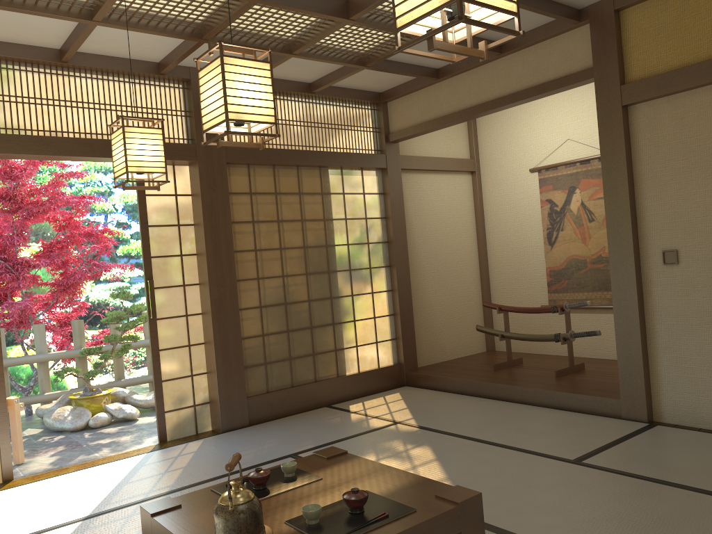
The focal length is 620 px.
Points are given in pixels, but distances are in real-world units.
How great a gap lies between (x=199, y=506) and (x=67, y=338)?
601 centimetres

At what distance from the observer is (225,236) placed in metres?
5.13

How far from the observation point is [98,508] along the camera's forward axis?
3.56 meters

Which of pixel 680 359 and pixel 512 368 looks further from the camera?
pixel 512 368

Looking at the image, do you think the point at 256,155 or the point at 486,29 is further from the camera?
the point at 256,155

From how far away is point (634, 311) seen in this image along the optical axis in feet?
14.2

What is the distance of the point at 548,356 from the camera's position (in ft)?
21.3

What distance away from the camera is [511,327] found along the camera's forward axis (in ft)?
22.9

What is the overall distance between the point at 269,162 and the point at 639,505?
3851 millimetres

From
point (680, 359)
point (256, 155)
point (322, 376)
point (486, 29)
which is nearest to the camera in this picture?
point (486, 29)

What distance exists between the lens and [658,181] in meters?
4.22

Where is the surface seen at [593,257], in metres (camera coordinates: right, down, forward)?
(2.35, -0.09, 6.09)

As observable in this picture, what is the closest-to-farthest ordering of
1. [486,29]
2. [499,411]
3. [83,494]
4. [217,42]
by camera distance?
1. [486,29]
2. [217,42]
3. [83,494]
4. [499,411]

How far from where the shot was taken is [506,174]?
6869 millimetres

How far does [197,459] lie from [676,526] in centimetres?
301

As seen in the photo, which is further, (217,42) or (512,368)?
(512,368)

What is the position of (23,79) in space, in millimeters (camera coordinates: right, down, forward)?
(-2337, -1319, 4340)

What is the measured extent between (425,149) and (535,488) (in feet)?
13.8

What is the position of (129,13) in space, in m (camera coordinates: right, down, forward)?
(-1.44, -1.61, 3.92)

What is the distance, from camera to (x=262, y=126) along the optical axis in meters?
2.52

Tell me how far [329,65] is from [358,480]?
3709 mm

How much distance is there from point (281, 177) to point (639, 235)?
9.88ft

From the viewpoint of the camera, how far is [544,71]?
191 inches
